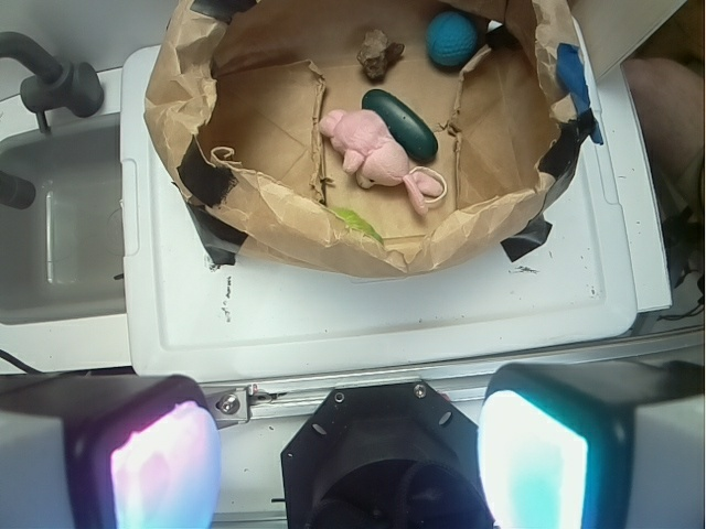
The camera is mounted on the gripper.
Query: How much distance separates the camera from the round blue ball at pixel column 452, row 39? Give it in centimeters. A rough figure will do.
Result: 27 cm
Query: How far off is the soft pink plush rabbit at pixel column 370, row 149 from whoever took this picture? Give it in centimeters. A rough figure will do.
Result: 26 cm
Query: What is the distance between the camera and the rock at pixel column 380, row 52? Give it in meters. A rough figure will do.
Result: 0.28 m
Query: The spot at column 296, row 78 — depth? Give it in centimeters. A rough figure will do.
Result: 30 cm
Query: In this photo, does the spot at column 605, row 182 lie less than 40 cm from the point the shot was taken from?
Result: Yes
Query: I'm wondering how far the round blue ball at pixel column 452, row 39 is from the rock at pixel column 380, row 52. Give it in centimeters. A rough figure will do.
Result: 6 cm
